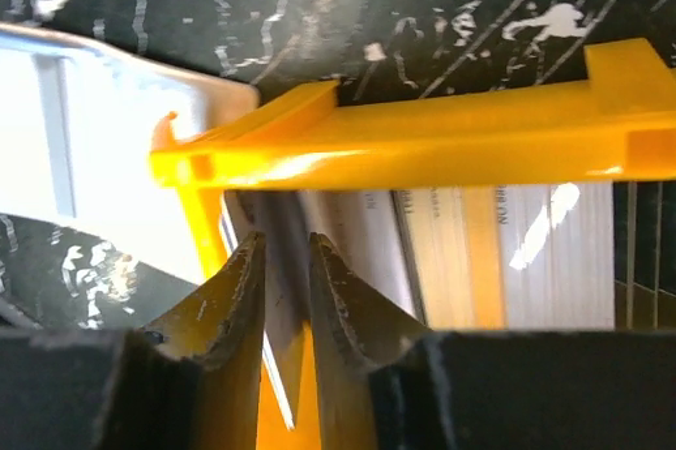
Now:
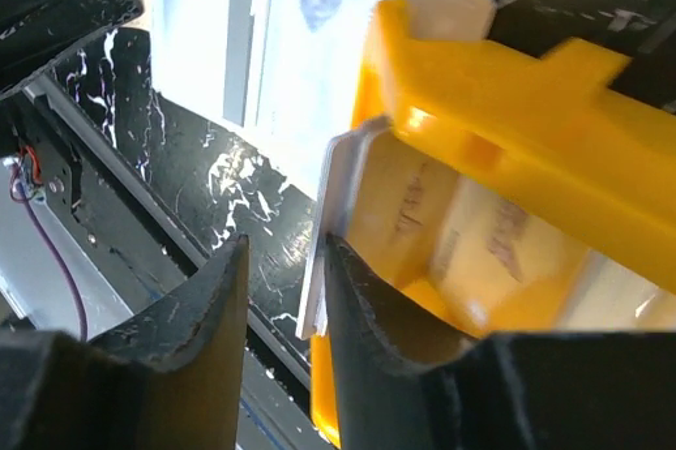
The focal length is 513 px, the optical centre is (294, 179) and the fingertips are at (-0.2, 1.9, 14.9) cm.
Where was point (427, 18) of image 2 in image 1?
[219, 109]
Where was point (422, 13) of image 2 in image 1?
[215, 106]
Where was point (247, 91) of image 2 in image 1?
[72, 188]
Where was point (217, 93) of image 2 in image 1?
[47, 193]
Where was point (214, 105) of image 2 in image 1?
[47, 204]
